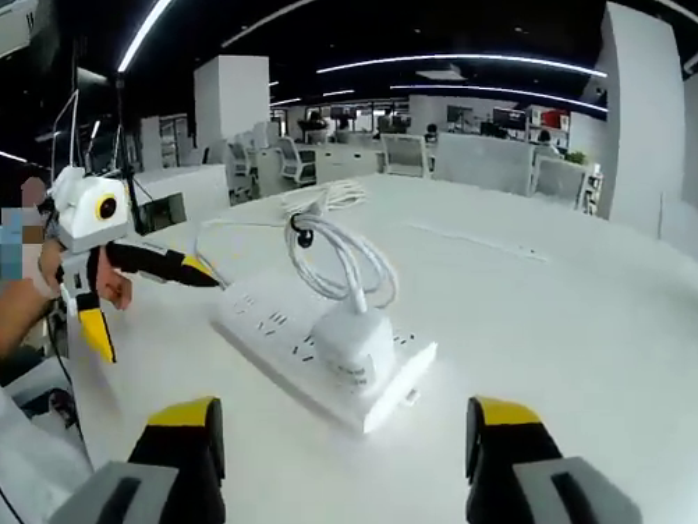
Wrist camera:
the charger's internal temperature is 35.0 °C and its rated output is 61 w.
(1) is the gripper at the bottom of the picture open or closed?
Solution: the gripper is open, with its two jaws spread wide apart.
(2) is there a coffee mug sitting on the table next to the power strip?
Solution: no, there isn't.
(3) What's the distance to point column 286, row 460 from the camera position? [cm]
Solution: Around 15.0 centimeters.
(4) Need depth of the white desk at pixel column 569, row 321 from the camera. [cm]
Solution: Around 26.5 centimeters.
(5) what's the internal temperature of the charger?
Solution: 35.0 °c
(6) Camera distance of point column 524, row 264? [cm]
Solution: Around 40.2 centimeters.
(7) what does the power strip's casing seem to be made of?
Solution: it looks like it's made of white plastic.
